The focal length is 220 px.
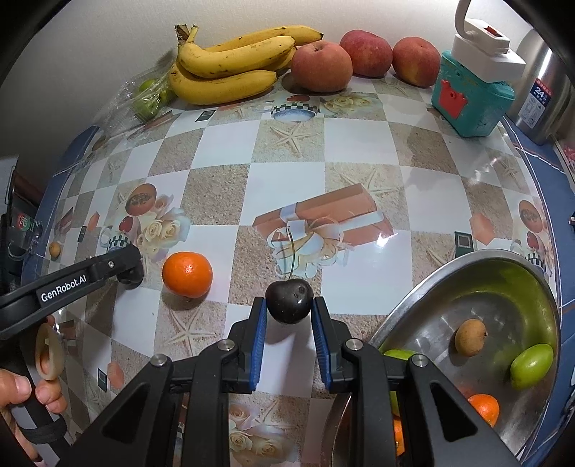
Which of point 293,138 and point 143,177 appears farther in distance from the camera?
point 143,177

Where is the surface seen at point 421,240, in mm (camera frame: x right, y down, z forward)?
(102, -5, 144)

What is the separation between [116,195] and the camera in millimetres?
219

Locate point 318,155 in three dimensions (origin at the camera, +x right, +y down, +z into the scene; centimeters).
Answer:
(2.9, -8.1, 18.2)

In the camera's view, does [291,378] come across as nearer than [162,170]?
Yes

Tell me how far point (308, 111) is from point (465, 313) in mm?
239

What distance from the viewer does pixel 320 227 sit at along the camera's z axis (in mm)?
161

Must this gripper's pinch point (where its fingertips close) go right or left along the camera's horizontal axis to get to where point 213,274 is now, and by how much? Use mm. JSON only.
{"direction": "left", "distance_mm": 58}

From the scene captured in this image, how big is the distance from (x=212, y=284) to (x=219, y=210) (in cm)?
6.3

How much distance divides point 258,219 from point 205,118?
6.73 inches

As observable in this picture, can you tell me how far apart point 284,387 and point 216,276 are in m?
0.097

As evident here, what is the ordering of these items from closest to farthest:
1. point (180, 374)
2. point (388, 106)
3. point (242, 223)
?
point (180, 374), point (242, 223), point (388, 106)

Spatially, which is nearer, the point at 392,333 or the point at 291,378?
the point at 392,333

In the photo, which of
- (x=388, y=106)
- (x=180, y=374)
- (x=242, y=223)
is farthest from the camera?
(x=388, y=106)

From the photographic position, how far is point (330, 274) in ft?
0.492

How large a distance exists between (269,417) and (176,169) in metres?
0.247

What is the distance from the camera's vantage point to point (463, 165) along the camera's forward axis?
0.157 metres

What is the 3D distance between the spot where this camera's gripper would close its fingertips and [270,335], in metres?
0.031

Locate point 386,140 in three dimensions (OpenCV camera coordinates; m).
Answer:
(0.095, -0.101, 0.177)

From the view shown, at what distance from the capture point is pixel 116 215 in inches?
8.21

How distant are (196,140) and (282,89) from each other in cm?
12.7

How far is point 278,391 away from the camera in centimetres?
12.9

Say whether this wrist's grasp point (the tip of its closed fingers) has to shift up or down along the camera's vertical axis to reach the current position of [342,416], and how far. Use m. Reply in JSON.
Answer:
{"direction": "down", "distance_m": 0.056}

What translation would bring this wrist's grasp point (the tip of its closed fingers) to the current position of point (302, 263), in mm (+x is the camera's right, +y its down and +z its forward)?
(10, -25, 27)

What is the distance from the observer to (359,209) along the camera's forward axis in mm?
161

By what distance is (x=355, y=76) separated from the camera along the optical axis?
0.223m

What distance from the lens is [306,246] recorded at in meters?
0.159
